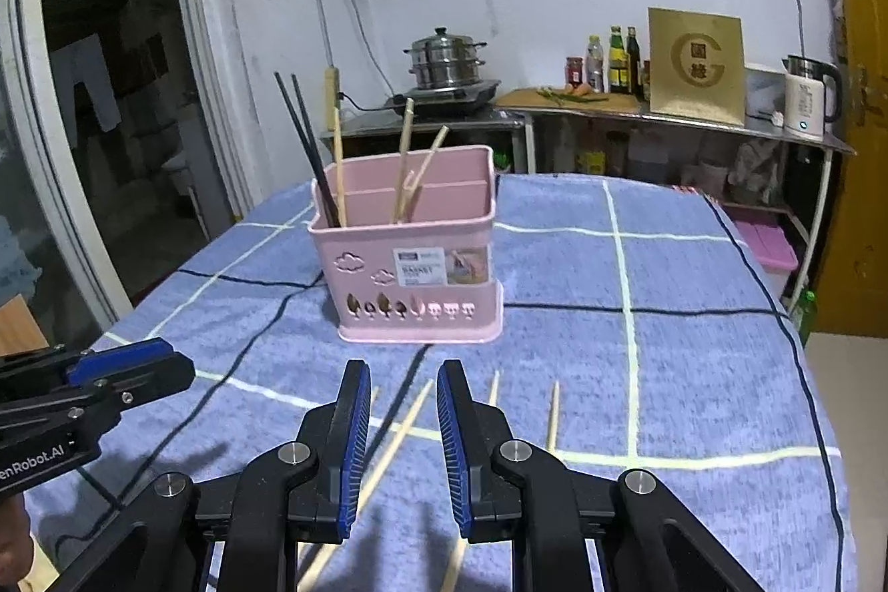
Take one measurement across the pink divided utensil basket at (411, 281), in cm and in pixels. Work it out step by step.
Physical span ≈ 13.5 cm
Edges: (318, 254), (490, 242)
Span in the image = sqrt((490 - 318)^2 + (254 - 242)^2) = 172 px
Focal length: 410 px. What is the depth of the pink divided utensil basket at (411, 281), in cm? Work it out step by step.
Depth = focal length * physical span / span in the image = 410 * 13.5 / 172 = 32.2 cm
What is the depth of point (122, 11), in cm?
205.9
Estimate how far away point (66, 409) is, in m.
0.108
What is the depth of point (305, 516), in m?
0.064
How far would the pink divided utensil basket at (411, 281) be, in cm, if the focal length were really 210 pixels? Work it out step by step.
Depth = focal length * physical span / span in the image = 210 * 13.5 / 172 = 16.5 cm
